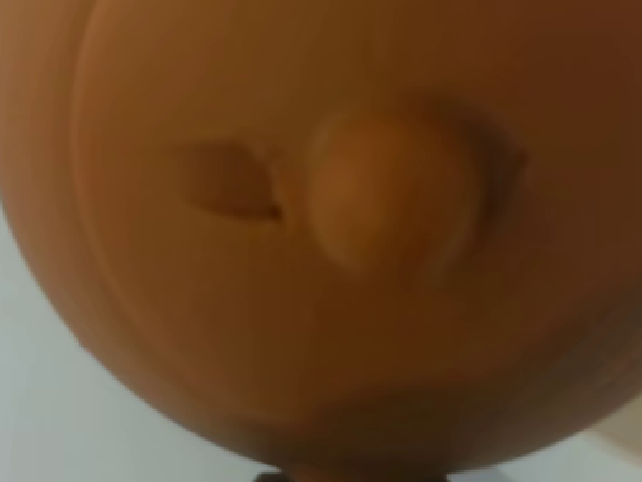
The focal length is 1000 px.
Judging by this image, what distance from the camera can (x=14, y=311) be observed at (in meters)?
0.38

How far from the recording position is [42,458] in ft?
1.23

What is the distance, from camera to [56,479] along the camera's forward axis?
375mm

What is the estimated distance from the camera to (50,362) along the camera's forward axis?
1.248 ft

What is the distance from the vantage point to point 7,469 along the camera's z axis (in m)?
0.38

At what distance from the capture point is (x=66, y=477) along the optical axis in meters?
0.38

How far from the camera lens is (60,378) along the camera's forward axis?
0.38m

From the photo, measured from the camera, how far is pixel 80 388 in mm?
379
